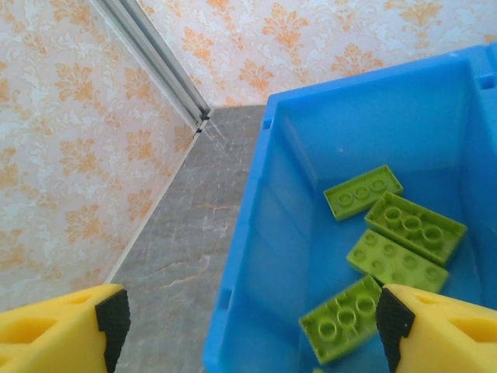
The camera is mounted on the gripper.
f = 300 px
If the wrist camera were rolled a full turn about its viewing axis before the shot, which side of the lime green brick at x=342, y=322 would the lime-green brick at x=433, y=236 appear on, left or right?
right
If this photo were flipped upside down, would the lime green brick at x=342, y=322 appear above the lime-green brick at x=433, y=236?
yes
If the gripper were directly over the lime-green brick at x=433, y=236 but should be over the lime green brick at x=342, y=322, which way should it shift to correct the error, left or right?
left
